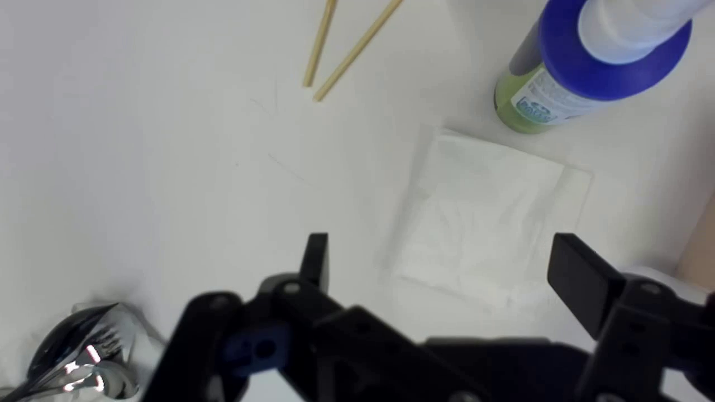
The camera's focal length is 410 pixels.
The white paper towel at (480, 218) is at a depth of 30.0 cm.
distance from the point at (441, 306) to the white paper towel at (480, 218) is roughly 7.3 cm
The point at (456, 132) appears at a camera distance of 29.9 cm.
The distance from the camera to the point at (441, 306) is 31.0 cm.
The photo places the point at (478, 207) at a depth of 30.0 cm.
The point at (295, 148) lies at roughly 32.2 cm from the camera.
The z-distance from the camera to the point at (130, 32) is 34.3 cm.
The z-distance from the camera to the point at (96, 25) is 34.8 cm.
